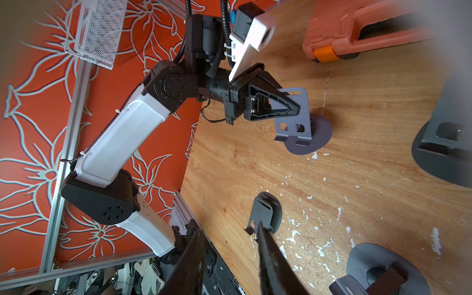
Please report the left/right offset of the grey sheet-metal phone stand at (290, 134) from the gripper. Answer in cm.
Answer:
right by 11.3
Given the gripper's current pointing direction, how far ahead of the fingertips is the grey sheet-metal phone stand at (290, 134)? Answer in cm. Leave out the unit.
Answer:
23.0
